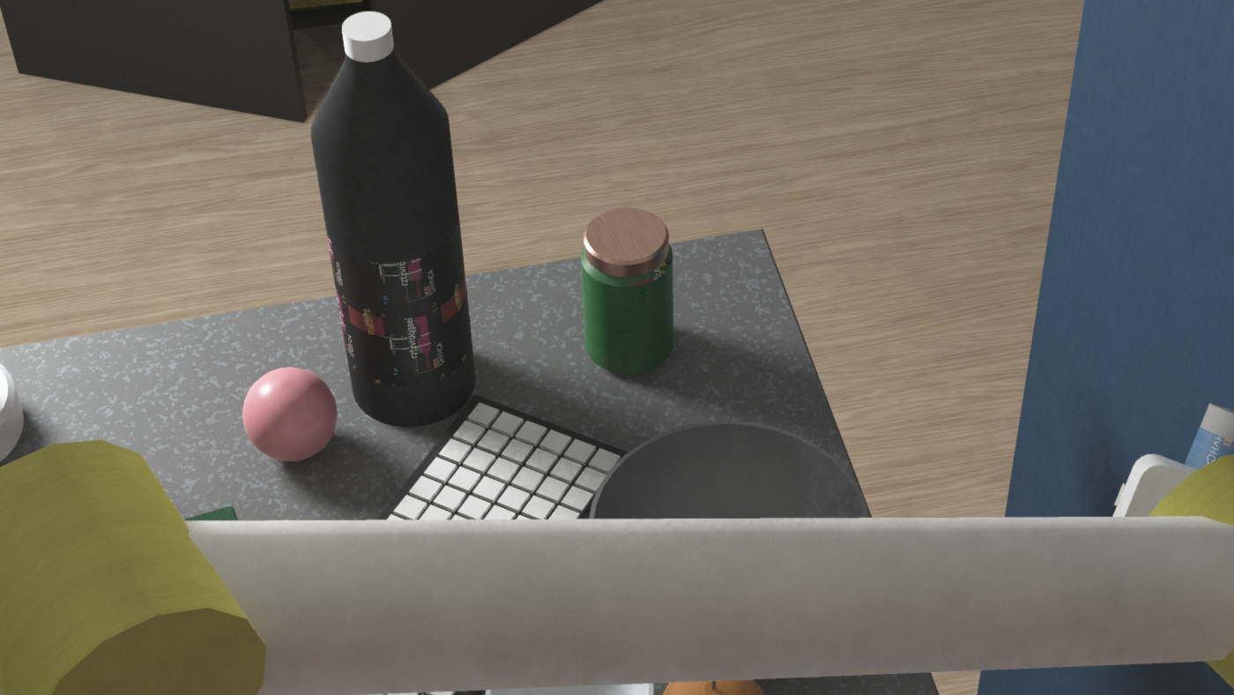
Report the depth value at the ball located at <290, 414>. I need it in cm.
143 centimetres
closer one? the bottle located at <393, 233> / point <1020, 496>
the bottle located at <393, 233>
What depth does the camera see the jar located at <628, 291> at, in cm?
146 centimetres
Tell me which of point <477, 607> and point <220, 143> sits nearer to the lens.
point <477, 607>
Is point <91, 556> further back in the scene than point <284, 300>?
no
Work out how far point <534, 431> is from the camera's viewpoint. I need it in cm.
147 centimetres
